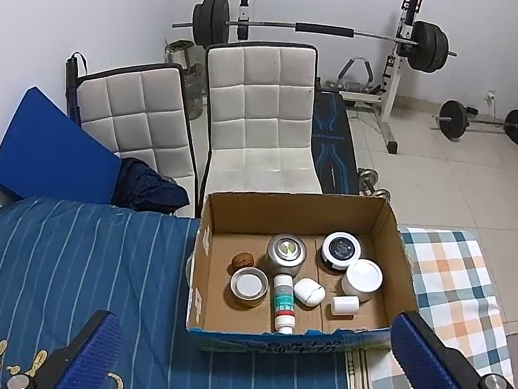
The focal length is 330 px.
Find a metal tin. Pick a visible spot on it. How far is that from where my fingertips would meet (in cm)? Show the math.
Where the fingertips would meet: pixel (255, 299), depth ≈ 13.1 cm
Metal tin: pixel (286, 252), depth ≈ 55.8 cm
Ahead = object depth - fingertip depth = 55.8 - 13.1 = 42.7 cm
Right of the fingertips ≈ 5.2 cm
Down from the fingertips ≈ 3.1 cm
Total distance = sqrt(ahead^2 + right^2 + down^2) = sqrt(42.7^2 + 5.2^2 + 3.1^2) = 43.1 cm
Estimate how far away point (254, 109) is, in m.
1.147
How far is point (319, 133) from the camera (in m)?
1.706
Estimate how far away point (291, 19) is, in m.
1.801
